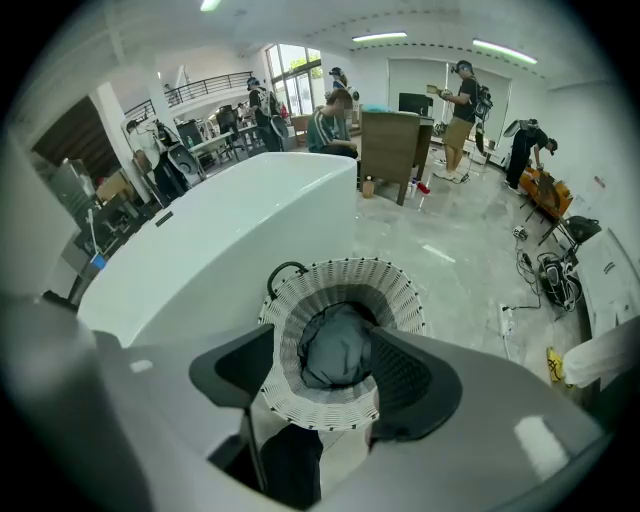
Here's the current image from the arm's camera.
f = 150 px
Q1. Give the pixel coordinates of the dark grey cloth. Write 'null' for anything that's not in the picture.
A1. (x=338, y=345)

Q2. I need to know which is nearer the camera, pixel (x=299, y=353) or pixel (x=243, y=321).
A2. Pixel (x=243, y=321).

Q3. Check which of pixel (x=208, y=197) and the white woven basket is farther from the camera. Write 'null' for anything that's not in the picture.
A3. Pixel (x=208, y=197).

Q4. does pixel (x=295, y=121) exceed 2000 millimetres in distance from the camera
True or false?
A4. True.

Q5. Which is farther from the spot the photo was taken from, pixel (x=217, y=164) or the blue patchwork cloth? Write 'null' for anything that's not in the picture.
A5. null

